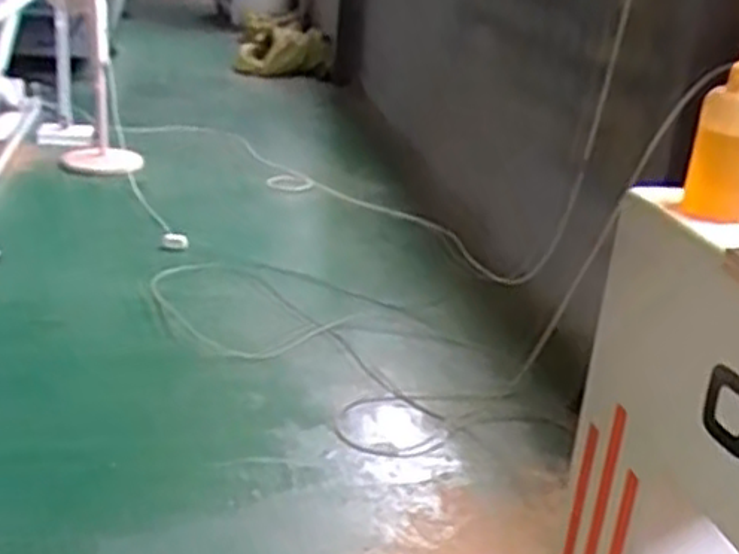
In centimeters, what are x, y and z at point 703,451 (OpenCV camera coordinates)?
(26.6, 13.9, 71.8)

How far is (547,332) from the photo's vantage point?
2598mm

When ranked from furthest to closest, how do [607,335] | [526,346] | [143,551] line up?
[526,346] → [143,551] → [607,335]

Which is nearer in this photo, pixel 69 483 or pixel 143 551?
pixel 143 551

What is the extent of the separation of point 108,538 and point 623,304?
5.615 feet

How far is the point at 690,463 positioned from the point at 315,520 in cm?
173.1

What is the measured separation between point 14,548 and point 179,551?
42.0cm

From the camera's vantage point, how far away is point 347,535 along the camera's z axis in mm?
2280

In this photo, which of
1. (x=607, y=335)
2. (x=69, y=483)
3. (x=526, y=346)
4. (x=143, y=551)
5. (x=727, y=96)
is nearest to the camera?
(x=727, y=96)

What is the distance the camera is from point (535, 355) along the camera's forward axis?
2655mm

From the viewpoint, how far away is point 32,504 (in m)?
2.357

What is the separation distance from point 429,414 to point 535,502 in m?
0.499

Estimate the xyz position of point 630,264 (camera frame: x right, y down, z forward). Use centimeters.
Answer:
(22.6, -1.1, 78.5)

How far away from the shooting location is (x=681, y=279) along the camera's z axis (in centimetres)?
71.6

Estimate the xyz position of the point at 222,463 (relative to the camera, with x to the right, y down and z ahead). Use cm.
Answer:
(-40.5, 51.7, 254.0)

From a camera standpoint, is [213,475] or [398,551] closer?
[398,551]

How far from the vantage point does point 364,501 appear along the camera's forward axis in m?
2.404

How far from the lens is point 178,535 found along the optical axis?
7.445ft

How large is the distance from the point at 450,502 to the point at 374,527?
0.236 meters

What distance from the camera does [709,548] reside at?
2.611 feet

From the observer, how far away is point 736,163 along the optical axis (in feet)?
2.425

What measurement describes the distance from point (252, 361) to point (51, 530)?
2.868 feet

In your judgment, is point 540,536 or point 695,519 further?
point 540,536
